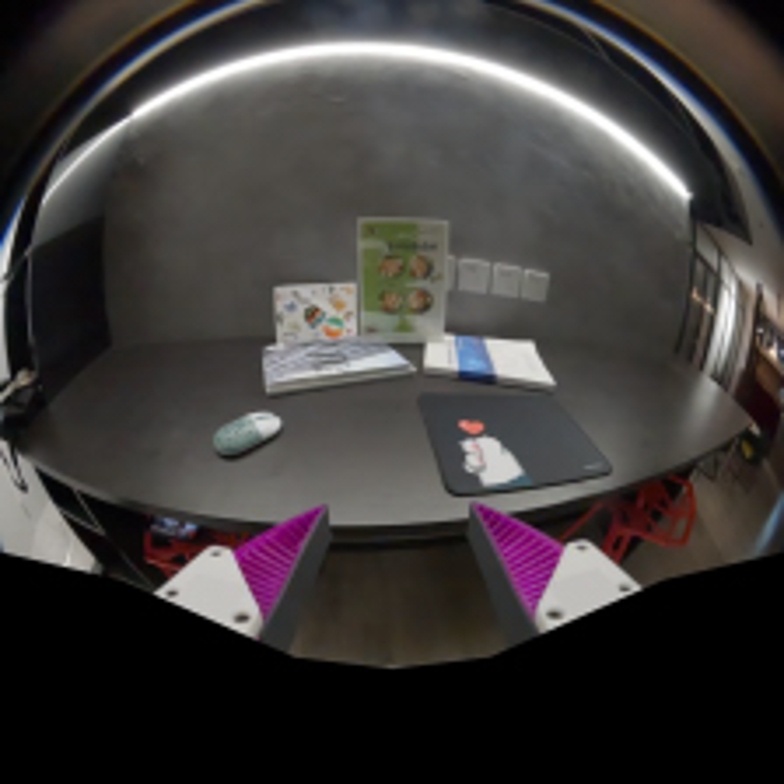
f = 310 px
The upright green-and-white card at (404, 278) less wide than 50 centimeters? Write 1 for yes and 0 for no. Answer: 1
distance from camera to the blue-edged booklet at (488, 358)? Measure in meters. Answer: 0.683 meters.
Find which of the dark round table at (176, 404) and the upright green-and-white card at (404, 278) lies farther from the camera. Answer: The upright green-and-white card.
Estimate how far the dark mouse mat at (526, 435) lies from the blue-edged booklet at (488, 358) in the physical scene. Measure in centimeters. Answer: 26.4 centimeters.
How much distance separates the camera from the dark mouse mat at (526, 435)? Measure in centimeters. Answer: 46.4 centimeters.
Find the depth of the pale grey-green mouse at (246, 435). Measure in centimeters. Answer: 38.6 centimeters.
